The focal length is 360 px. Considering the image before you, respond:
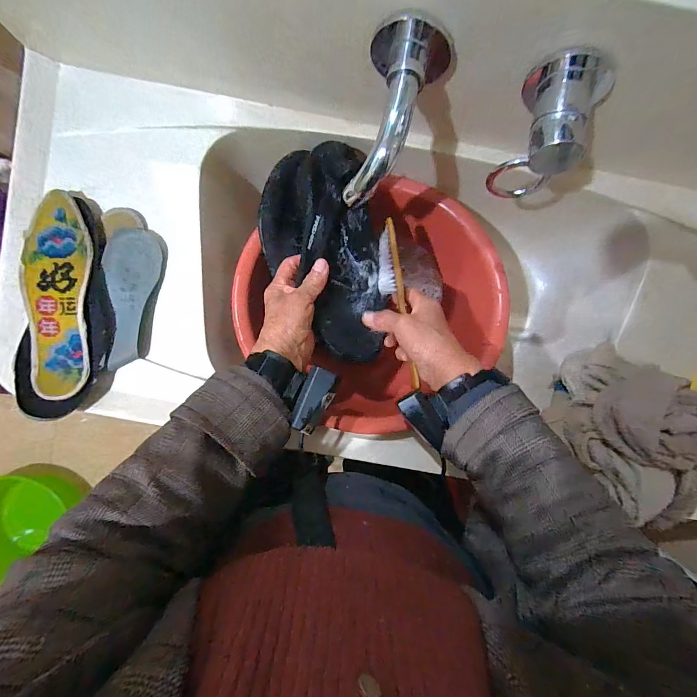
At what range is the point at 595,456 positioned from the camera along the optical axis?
414 mm

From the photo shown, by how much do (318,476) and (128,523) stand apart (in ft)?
0.647

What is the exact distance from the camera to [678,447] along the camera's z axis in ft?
1.249

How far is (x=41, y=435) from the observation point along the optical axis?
1.216 meters

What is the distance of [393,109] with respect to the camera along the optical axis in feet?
1.016

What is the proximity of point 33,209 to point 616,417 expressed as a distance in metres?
0.709

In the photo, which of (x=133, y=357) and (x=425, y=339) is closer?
(x=425, y=339)

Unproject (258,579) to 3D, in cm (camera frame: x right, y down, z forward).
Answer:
(-6.0, 15.4, 23.8)

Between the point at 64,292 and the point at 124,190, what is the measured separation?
0.142 m

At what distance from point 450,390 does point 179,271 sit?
35.2 cm

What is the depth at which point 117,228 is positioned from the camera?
16.93 inches

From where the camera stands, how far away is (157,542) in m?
0.259

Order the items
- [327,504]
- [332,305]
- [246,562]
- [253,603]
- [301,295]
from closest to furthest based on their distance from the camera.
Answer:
1. [253,603]
2. [246,562]
3. [327,504]
4. [301,295]
5. [332,305]

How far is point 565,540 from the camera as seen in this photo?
0.281 meters

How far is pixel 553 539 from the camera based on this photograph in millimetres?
287

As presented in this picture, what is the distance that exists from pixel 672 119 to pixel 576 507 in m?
0.427

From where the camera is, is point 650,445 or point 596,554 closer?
point 596,554

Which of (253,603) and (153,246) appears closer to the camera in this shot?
(253,603)

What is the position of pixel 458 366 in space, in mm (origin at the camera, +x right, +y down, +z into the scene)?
(111, 18, 360)

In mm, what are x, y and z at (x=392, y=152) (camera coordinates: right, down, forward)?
(40, -177, 321)

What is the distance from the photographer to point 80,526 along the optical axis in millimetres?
248

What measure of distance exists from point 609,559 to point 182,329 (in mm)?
478

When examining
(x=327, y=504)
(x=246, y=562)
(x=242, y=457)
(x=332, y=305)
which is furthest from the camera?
(x=332, y=305)
